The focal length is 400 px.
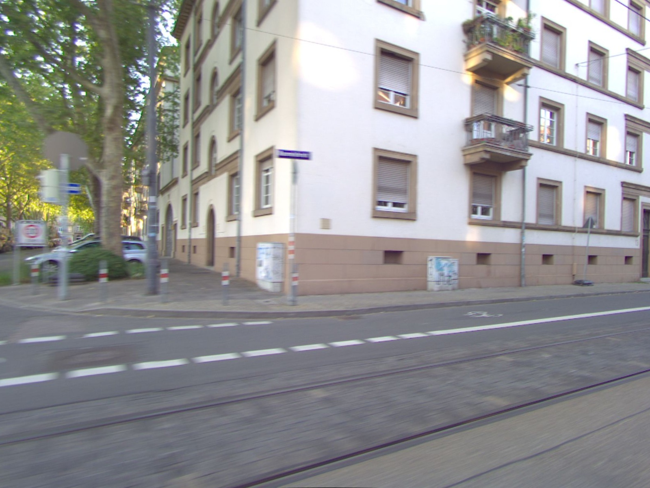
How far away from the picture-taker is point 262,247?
11851mm

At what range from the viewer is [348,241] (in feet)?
38.8

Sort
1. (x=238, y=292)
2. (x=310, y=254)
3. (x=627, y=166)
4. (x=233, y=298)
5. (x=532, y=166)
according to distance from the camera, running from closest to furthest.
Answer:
(x=233, y=298) → (x=238, y=292) → (x=310, y=254) → (x=532, y=166) → (x=627, y=166)

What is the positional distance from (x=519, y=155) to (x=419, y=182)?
172 inches

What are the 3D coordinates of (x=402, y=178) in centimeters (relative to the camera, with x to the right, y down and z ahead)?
(255, -207, 1310)

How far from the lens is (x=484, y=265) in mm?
14786

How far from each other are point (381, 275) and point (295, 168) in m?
4.70

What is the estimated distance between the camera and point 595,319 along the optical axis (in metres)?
8.34

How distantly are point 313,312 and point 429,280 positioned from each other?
5707mm

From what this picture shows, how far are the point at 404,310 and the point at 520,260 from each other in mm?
8664

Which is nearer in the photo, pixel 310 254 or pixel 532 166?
pixel 310 254

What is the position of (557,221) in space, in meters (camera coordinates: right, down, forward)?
(9.96, -0.94, 17.01)

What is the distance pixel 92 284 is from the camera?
11305 mm

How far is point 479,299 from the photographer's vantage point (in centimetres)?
1167

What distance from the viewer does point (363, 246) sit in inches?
476

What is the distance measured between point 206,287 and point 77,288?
3.32m

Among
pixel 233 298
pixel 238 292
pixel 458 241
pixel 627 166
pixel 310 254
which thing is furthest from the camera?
pixel 627 166

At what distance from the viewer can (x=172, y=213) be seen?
2869 centimetres

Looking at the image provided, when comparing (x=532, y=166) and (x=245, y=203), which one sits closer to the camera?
(x=245, y=203)

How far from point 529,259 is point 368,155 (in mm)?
8744

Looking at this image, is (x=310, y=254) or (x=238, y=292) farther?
(x=310, y=254)

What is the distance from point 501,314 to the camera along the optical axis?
879cm

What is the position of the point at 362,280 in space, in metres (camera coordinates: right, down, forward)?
(1.15, 1.07, 12.05)
